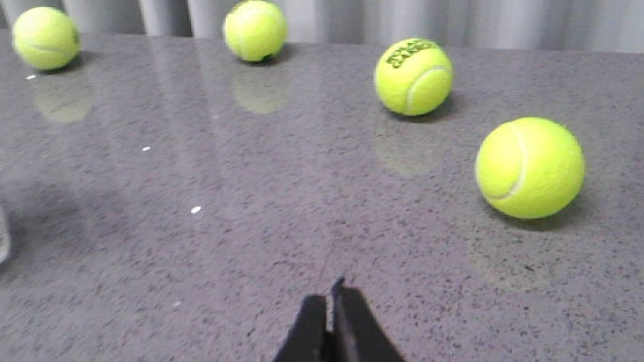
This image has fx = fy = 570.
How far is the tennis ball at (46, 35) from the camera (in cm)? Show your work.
Physical size ≈ 6.4 cm
Edges: (46, 7), (46, 69)
Apparent size = 69 - 7 = 62 px
Distance from the camera = focal length × physical size / apparent size = 570 × 6.4 / 62 = 58.8 cm
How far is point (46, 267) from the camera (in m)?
0.362
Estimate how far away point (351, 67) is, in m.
0.611
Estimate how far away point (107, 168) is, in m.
0.461
